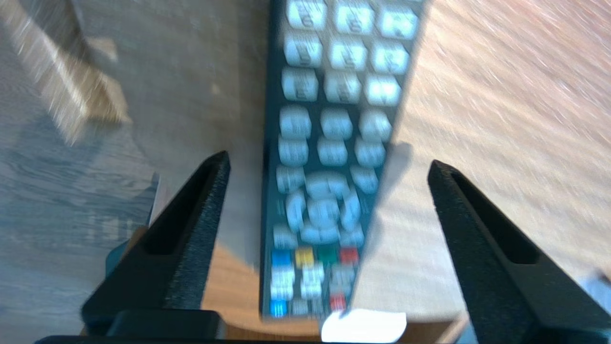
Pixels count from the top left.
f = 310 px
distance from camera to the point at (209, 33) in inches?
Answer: 4.2
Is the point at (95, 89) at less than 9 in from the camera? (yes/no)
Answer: yes
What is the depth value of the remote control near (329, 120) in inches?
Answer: 4.2
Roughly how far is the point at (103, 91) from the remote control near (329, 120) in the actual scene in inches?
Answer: 3.2
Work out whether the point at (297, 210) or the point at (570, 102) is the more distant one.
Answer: point at (570, 102)
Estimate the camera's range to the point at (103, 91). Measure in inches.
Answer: 4.3
